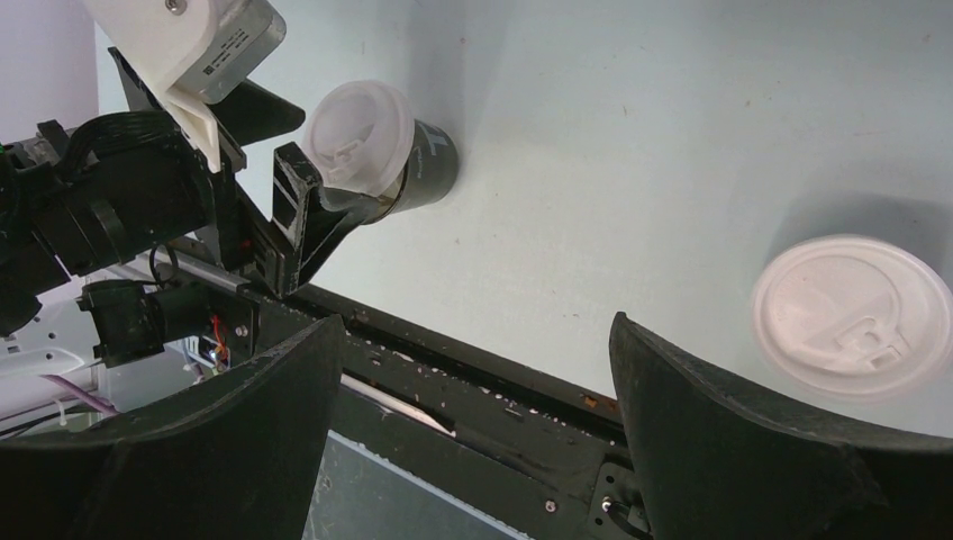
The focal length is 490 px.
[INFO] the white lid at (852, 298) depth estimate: 0.259 m
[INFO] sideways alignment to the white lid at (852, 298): Right by 0.202 m
